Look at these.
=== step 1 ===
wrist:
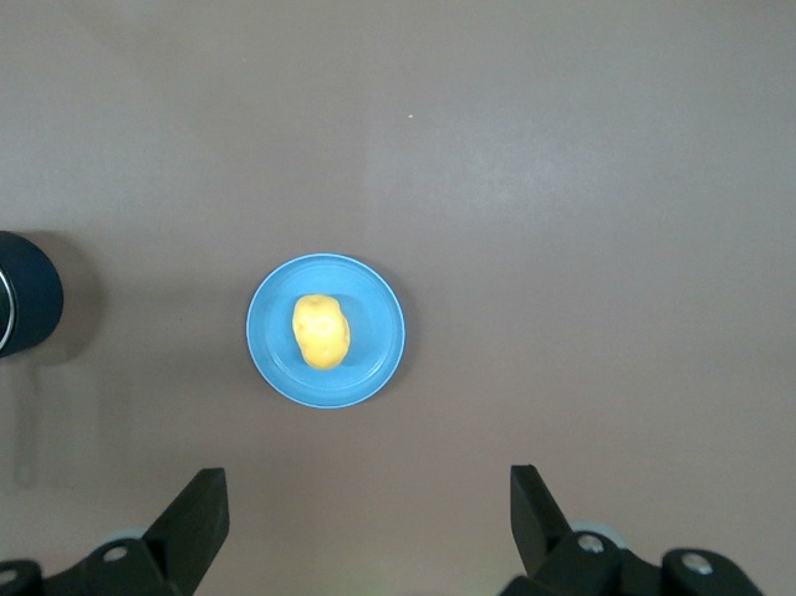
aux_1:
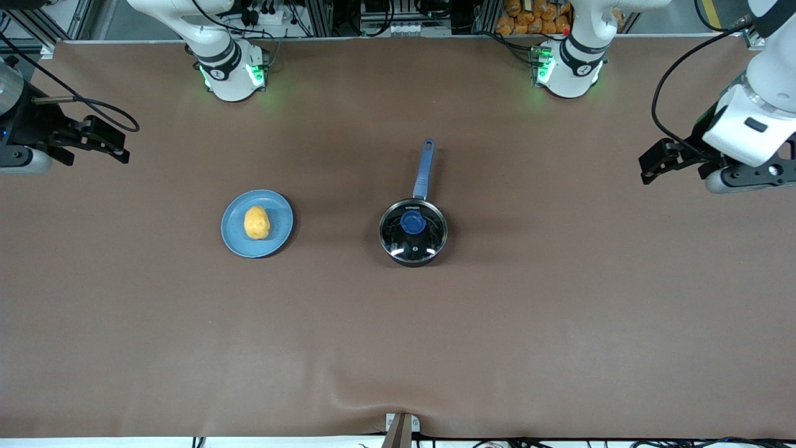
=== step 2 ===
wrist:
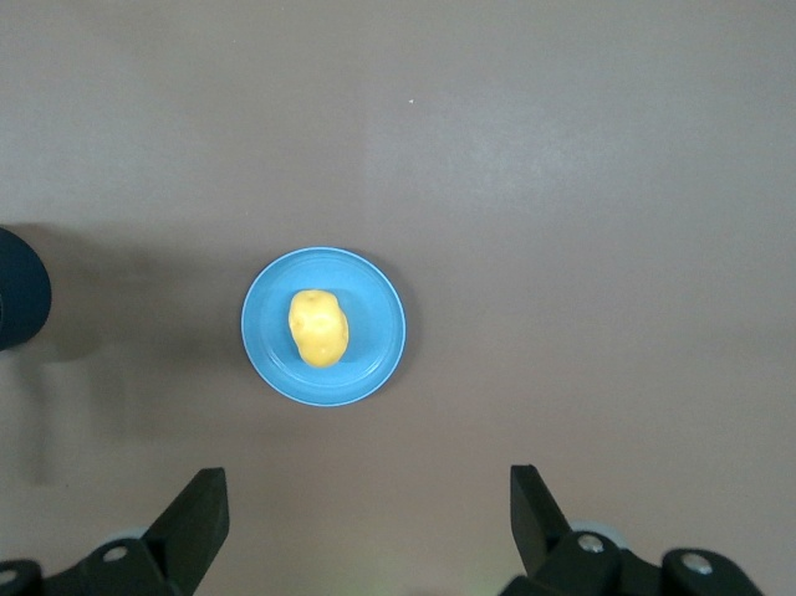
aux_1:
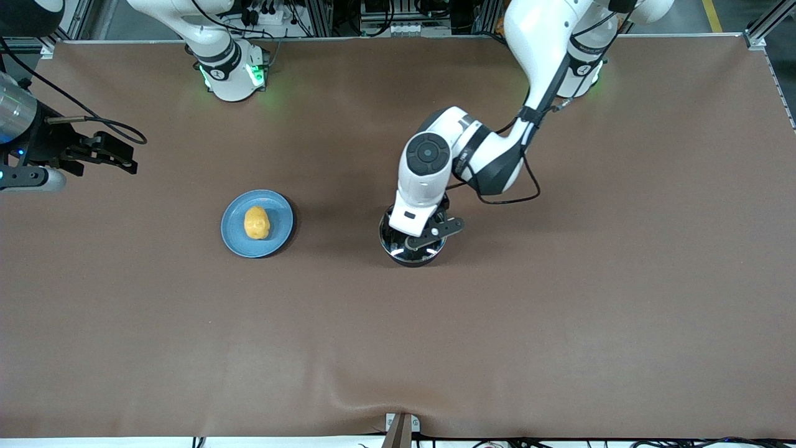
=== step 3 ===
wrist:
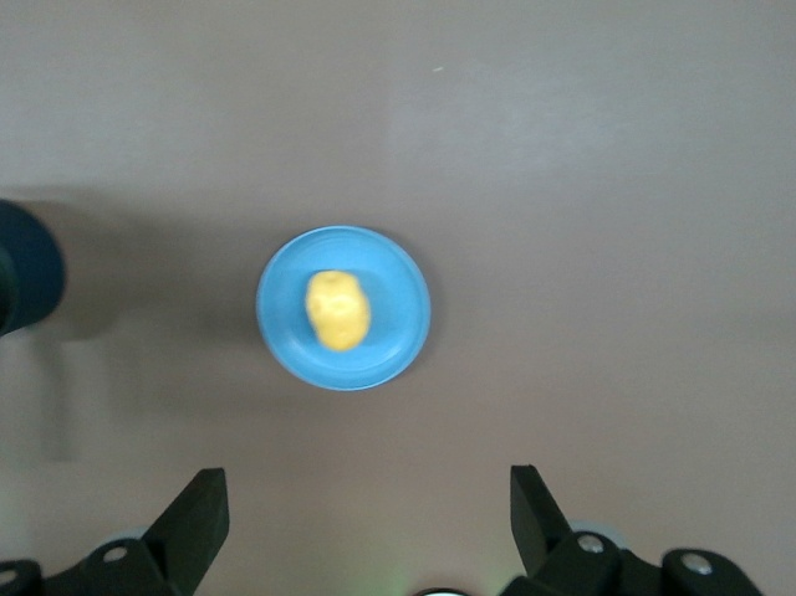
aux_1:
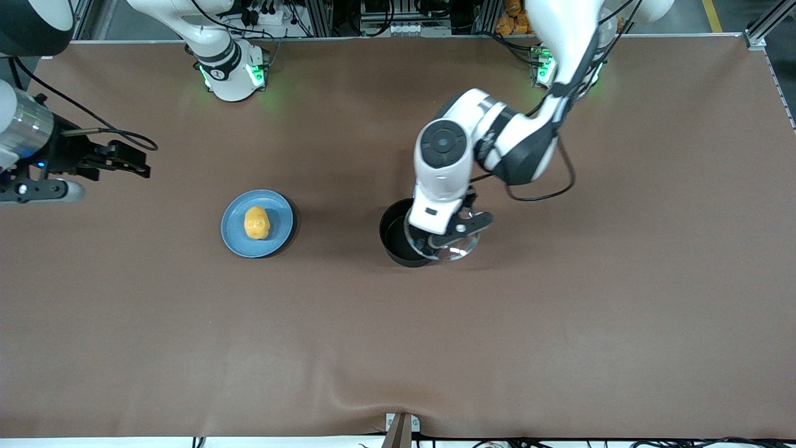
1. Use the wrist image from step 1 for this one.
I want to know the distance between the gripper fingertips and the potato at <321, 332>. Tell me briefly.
About 40.6 cm.
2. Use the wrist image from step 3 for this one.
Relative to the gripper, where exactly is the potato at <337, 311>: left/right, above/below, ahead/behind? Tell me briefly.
You'd move 5.4 cm left, 0.7 cm up and 35.8 cm forward.
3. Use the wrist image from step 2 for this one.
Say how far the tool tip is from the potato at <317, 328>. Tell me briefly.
roughly 38.5 cm
